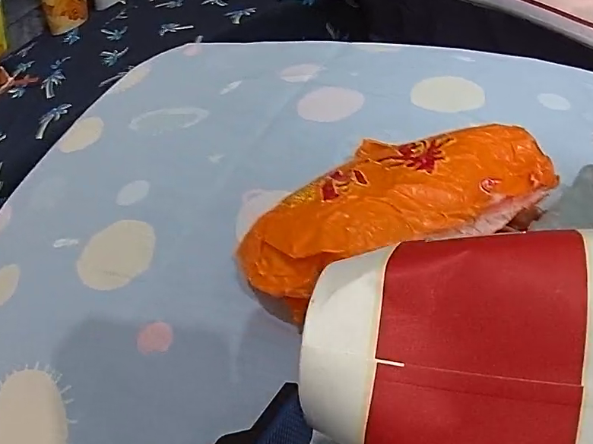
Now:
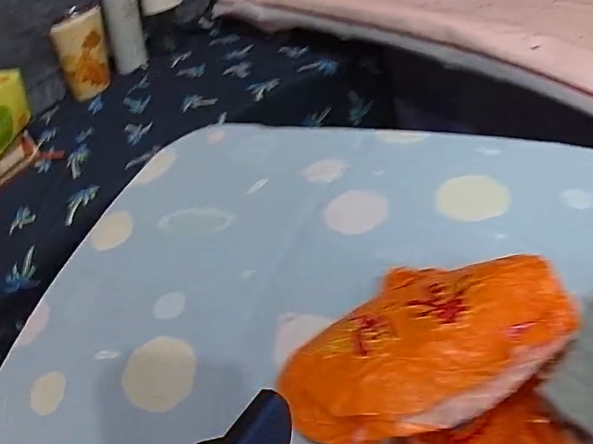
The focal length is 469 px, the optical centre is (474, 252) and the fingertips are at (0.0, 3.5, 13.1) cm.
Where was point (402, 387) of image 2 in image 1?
[370, 225]
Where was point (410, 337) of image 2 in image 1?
[380, 182]
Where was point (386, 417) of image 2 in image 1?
[350, 253]
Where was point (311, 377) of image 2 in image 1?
[271, 228]
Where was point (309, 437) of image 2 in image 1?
[266, 293]
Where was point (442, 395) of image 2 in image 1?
[411, 233]
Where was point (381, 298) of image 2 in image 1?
[352, 161]
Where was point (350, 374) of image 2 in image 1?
[313, 216]
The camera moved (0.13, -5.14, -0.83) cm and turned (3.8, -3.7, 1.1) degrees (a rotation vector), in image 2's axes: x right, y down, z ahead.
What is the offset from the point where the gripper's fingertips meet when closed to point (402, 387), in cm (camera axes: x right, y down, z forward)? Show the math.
Same point in image 1: (370, 225)
Lens distortion: small
With the camera's turn undone = (370, 225) rotated by (-3.8, 3.7, -1.1) degrees = (401, 258)
Disparity in y = 258 - 387 = -129 px
Pixels from centre = 258 - 252 = 6 px
Depth = (focal length * move down - pixels from centre * move ahead) / disparity = (469 * (-5.14) - 6 * (-0.83)) / (-129) = (-2410.66 - (-4.98)) / (-129) = -2405.68 / (-129) = 18.6 cm
Right of the camera ≈ -2.9 cm
Down from the camera ≈ 5.6 cm
From the fingertips = (right, down, depth) - fingertips = (-2.9, 5.6, 18.6) - (0.0, 3.5, 13.1) = (-2.9, 2.1, 5.5) cm
Between the fingers? no
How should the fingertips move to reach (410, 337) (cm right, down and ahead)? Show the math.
Same point in image 1: (380, 182)
Lens distortion: small
With the camera's turn undone = (380, 182) rotated by (-3.8, 3.7, -1.1) degrees = (411, 216)
Disparity in y = 216 - 337 = -121 px
Pixels from centre = 216 - 252 = -36 px
Depth = (focal length * move down - pixels from centre * move ahead) / disparity = (469 * (-5.14) - (-36) * (-0.83)) / (-121) = (-2410.66 - 29.88) / (-121) = -2440.54 / (-121) = 20.2 cm
Right of the camera = (x - centre x) * depth / focal length = (410 - 474) * 20.2 / 469 = -2.8 cm
Down from the camera = (y - centre y) * depth / focal length = (337 - 252) * 20.2 / 469 = 3.7 cm
From the fingertips = (right, down, depth) - fingertips = (-2.8, 3.7, 20.2) - (0.0, 3.5, 13.1) = (-2.8, 0.2, 7.1) cm
Between the fingers? no
